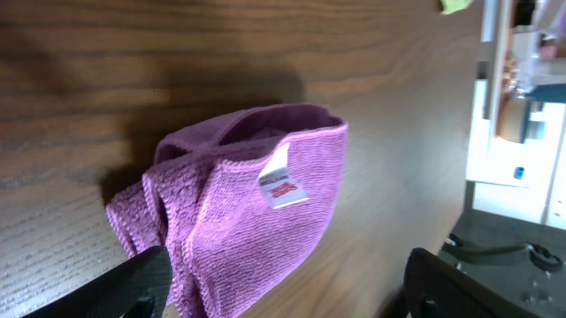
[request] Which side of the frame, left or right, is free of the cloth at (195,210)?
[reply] Right
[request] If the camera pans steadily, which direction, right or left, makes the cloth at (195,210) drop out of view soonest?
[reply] Right
